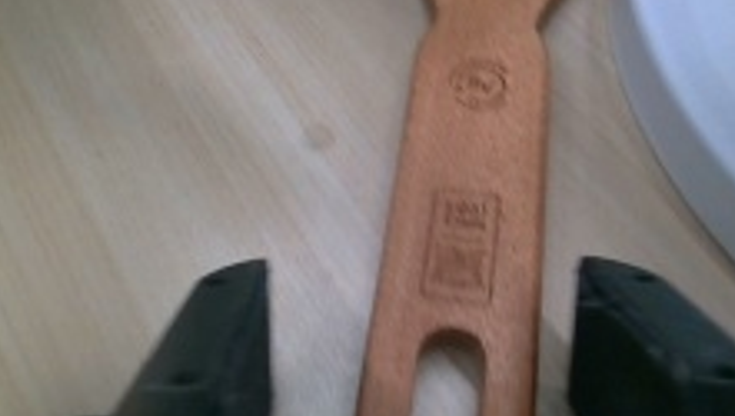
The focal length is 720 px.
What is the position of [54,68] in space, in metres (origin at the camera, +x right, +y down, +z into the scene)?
(-0.061, -0.027, 0.144)

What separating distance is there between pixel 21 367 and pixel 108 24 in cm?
7.5

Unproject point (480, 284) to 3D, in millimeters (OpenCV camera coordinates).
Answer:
(17, 11, 107)

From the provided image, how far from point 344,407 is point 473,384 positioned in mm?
20

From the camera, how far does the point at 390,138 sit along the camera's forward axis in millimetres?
133

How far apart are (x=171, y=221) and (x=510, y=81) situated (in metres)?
0.063

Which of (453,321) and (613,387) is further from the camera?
(453,321)

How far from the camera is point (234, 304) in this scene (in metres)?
0.081

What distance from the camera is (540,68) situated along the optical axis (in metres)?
0.130

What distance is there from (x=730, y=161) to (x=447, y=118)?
0.046 meters

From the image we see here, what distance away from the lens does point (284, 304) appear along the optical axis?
11.4 cm

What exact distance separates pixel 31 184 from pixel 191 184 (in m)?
0.029

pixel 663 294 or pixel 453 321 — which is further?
pixel 453 321

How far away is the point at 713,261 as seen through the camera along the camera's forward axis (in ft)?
0.385

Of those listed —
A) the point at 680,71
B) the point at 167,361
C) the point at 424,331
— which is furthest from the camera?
the point at 680,71

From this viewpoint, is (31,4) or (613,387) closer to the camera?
(613,387)

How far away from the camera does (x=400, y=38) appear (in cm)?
14.7

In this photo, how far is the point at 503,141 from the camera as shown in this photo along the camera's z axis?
0.121 m

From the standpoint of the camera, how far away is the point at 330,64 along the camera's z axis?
0.143 meters

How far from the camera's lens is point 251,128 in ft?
0.441

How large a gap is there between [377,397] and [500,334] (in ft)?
0.065

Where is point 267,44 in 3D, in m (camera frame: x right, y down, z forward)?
(-0.020, -0.032, 0.147)

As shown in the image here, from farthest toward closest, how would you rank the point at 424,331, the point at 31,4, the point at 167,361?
the point at 31,4 → the point at 424,331 → the point at 167,361
